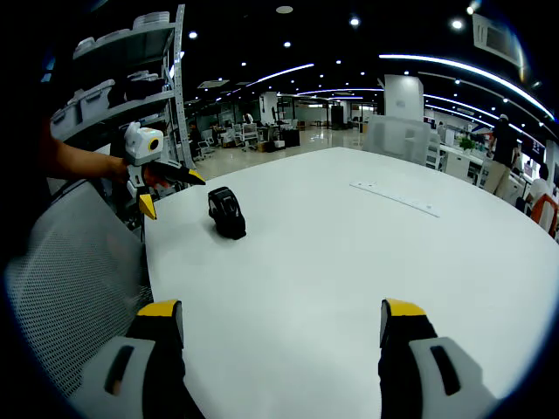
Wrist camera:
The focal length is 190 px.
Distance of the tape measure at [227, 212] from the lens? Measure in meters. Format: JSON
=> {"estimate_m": 0.338}
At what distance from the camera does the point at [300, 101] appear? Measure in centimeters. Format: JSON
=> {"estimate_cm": 537.0}
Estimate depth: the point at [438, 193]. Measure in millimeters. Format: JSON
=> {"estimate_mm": 477}
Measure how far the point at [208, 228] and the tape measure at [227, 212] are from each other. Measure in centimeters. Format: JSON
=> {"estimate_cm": 8.6}
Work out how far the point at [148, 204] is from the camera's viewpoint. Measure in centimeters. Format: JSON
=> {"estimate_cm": 23.8}
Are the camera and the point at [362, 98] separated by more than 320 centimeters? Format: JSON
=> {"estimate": true}
